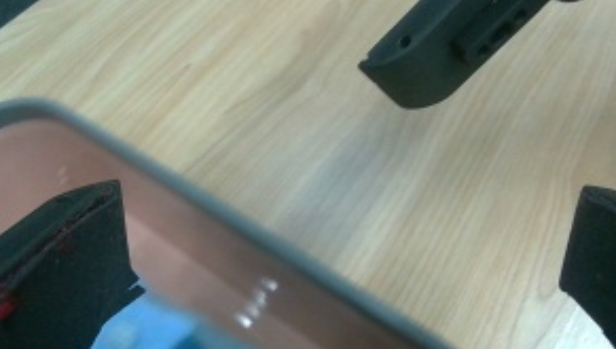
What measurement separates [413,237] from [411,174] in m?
0.04

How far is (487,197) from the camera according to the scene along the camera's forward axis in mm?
268

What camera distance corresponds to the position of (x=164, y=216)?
0.23 metres

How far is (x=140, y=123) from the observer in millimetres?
328

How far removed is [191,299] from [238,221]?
93 millimetres

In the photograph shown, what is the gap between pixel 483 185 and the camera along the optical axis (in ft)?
0.90

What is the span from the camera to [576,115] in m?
0.29

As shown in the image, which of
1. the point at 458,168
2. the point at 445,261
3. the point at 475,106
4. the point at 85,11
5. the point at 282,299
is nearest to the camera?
the point at 282,299

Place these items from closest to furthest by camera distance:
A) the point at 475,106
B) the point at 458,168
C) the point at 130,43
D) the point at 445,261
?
the point at 445,261, the point at 458,168, the point at 475,106, the point at 130,43

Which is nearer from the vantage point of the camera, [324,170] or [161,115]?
[324,170]

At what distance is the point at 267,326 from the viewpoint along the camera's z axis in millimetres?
236

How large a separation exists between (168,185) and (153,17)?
256mm

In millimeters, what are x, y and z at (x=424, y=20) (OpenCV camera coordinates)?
(26, -34, 103)

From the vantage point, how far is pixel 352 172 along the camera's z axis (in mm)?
286

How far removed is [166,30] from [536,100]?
0.29 m

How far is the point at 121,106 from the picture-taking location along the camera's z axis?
1.111ft

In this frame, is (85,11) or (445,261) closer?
(445,261)

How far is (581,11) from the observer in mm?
346

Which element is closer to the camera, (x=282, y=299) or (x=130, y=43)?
(x=282, y=299)

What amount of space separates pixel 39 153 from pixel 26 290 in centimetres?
21.5

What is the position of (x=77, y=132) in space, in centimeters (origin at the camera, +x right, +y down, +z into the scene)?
(-11.1, -2.0, 22.0)

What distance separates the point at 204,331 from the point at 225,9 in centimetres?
28.1

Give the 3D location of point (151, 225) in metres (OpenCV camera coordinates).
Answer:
(-0.090, 0.029, 0.263)
